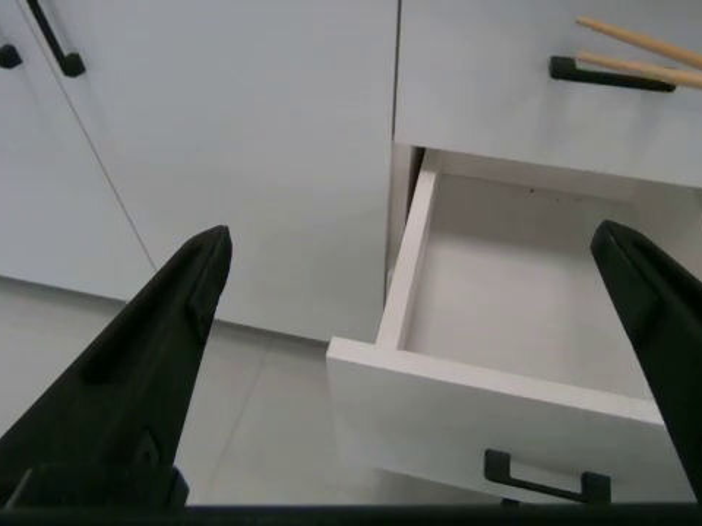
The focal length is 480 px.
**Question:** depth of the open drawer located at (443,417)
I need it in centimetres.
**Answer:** 37.1 centimeters.

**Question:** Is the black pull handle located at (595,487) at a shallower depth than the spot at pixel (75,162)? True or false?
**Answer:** True.

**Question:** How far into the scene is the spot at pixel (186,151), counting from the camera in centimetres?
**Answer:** 59.9 centimeters.

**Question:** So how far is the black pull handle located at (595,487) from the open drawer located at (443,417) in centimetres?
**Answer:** 14.1 centimeters.

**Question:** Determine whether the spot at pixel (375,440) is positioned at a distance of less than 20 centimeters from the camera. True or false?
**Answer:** False.

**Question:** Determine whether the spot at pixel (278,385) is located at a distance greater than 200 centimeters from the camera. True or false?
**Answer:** False.

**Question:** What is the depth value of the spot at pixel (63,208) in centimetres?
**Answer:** 75.3 centimeters.

